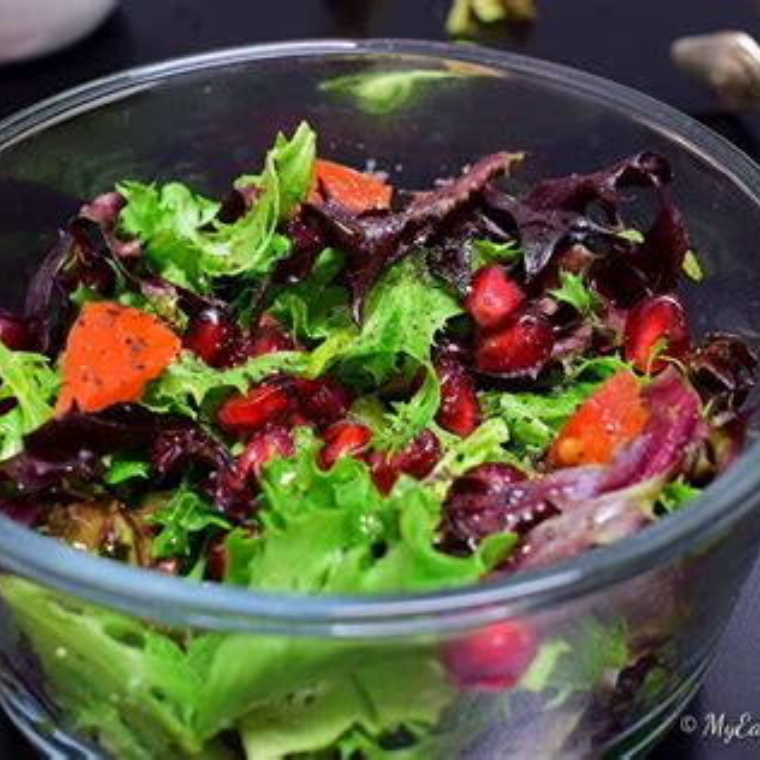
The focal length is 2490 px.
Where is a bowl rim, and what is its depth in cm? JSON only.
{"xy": [347, 609], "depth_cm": 35.9}
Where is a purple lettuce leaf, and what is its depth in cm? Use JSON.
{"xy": [585, 489], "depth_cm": 40.1}
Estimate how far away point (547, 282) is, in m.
0.467
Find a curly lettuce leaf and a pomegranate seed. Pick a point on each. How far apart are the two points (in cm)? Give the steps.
Curly lettuce leaf: pixel (345, 535), depth ≈ 38.8 cm
Pomegranate seed: pixel (489, 655), depth ≈ 36.9 cm
Difference in the image plane ≈ 2.7 cm
Depth difference = 38.8 - 36.9 = 1.9 cm
Total distance = √(difference in the image plane² + depth difference²) = √(2.7² + 1.9²) = 3.3 cm
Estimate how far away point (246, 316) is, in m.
0.475
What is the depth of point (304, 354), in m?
0.460
